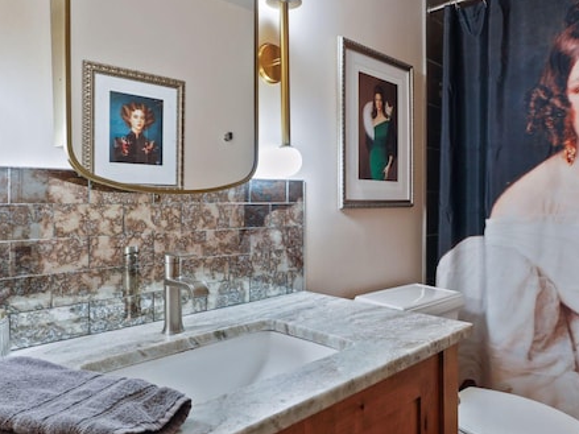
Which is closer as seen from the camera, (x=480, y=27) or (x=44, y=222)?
(x=44, y=222)

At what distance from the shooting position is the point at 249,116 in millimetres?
1362

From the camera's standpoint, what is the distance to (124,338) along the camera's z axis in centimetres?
103

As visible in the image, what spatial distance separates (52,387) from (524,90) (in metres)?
1.88

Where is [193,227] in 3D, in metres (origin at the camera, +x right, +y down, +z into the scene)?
(-0.25, 0.03, 1.24)

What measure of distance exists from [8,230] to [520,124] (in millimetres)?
1782

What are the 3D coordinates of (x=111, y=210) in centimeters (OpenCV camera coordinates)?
(-41, -2, 109)

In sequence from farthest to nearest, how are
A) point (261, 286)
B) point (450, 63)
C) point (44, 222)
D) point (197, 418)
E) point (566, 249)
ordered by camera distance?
point (450, 63)
point (566, 249)
point (261, 286)
point (44, 222)
point (197, 418)

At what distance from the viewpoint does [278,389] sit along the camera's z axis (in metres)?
0.76

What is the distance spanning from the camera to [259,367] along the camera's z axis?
3.83 ft

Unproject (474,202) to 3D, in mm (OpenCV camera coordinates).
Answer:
(810, -64, 1986)

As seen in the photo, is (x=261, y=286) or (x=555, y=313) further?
(x=555, y=313)

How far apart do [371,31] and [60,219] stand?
1.39 meters

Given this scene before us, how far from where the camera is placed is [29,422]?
0.57 metres

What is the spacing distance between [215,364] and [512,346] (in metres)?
1.34

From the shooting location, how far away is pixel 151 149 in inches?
45.2

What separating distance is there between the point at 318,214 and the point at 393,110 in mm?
637

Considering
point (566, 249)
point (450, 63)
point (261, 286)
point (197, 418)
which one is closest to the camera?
point (197, 418)

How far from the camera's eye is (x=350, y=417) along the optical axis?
83 cm

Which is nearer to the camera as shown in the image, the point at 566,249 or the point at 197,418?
the point at 197,418

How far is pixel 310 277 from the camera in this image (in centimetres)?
159

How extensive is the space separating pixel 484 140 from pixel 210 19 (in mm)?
1286

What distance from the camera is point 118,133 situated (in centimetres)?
109
